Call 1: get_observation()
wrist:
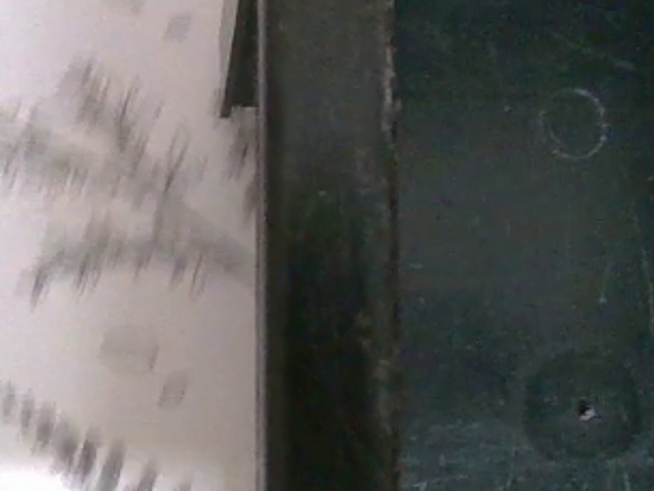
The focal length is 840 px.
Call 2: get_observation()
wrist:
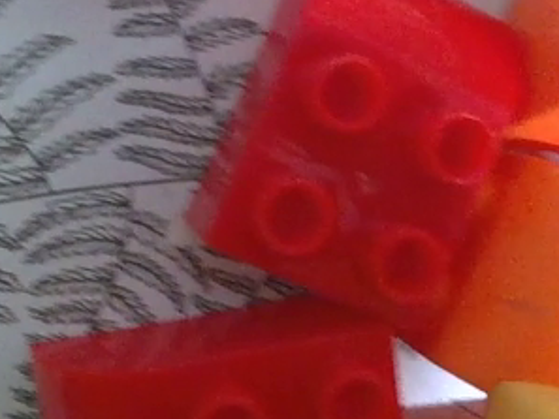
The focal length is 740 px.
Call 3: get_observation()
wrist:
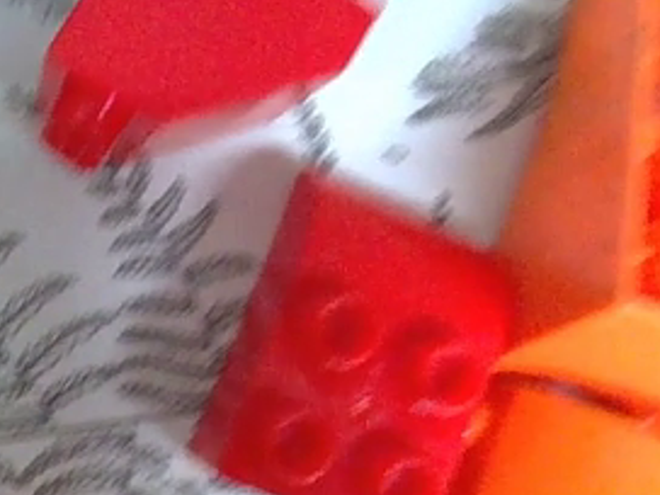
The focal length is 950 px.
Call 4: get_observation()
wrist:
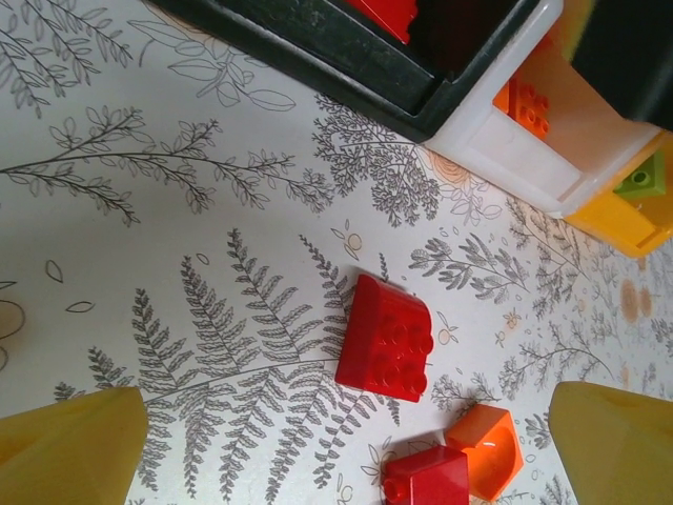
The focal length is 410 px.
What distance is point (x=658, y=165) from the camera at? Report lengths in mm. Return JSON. {"answer_mm": 272}
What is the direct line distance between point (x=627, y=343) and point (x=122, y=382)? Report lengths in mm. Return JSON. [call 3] {"answer_mm": 69}
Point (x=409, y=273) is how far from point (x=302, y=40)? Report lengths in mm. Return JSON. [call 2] {"answer_mm": 33}
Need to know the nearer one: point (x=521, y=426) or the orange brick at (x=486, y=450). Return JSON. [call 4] {"answer": "orange brick at (x=486, y=450)"}
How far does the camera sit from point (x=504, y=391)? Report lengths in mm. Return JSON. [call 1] {"answer_mm": 131}
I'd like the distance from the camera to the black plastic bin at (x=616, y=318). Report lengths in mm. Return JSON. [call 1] {"answer_mm": 136}
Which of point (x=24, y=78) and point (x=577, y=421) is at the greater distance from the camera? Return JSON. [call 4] {"answer": "point (x=24, y=78)"}
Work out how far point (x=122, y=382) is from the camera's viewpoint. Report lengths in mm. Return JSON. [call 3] {"answer_mm": 137}
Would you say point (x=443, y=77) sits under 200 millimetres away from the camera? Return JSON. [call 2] {"answer": true}
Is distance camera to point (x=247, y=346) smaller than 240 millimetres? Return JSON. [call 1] {"answer": true}
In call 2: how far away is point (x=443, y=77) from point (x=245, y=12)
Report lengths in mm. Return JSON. {"answer_mm": 31}
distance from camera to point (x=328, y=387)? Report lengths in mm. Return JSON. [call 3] {"answer_mm": 127}
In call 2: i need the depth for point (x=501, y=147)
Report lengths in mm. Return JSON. {"answer_mm": 104}
